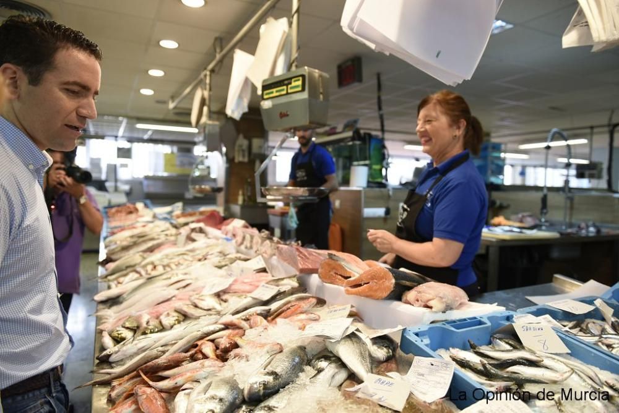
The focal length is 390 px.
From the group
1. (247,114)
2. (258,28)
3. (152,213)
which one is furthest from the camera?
(247,114)

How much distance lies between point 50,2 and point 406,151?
56.9 ft

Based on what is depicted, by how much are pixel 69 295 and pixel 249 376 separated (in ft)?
9.50

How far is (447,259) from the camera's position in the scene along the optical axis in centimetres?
216

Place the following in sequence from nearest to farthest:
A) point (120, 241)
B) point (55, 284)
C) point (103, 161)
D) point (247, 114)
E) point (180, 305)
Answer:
point (55, 284) < point (180, 305) < point (120, 241) < point (247, 114) < point (103, 161)

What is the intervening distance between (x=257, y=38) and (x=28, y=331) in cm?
471

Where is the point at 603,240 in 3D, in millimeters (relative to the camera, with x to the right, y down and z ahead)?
(4384, 502, 5852)

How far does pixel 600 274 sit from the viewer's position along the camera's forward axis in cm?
618

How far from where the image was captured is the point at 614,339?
141 cm

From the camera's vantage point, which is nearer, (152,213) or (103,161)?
(152,213)

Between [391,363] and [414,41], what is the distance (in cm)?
111

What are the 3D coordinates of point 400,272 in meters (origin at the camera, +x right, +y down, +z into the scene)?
(0.40, 0.30, 1.75)

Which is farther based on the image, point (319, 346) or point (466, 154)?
point (466, 154)

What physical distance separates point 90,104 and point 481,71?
21.3 ft

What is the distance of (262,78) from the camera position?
2.95 metres

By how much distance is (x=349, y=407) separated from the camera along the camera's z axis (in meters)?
1.07

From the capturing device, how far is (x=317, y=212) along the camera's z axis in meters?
5.00

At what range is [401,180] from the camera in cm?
979

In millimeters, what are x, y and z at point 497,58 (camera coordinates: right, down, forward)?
(2774, -2182, 5781)

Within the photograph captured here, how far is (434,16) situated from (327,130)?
561 cm

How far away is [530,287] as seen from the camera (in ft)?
8.91

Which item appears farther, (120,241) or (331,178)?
(331,178)

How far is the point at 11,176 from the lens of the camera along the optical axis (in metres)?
1.14
